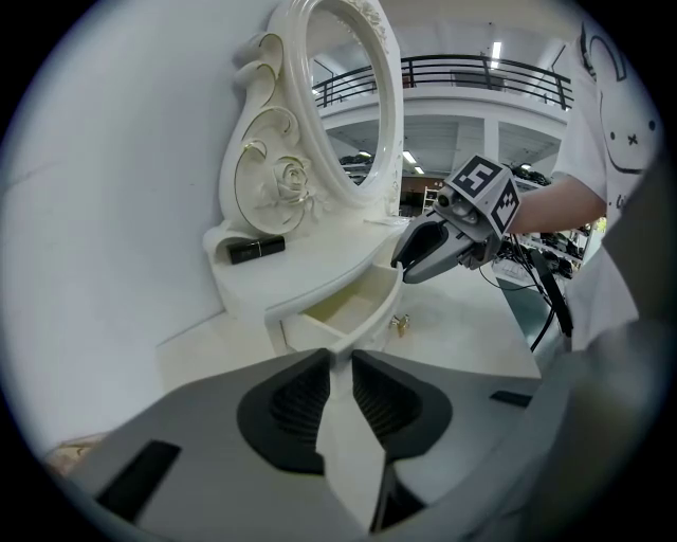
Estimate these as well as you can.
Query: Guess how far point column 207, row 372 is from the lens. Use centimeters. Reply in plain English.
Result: The camera is separated from point column 207, row 372 by 13 cm.
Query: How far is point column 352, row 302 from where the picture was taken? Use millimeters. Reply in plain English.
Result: Point column 352, row 302 lies at roughly 220 mm from the camera.
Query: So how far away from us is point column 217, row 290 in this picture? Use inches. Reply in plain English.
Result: The distance between the lens and point column 217, row 290 is 8 in.
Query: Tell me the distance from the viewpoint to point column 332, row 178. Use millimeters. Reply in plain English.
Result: Point column 332, row 178 appears at a camera distance of 277 mm.
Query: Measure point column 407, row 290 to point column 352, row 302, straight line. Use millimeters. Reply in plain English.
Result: The distance from point column 407, row 290 to point column 352, row 302 is 143 mm.
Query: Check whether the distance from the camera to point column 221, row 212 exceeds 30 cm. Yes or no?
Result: no
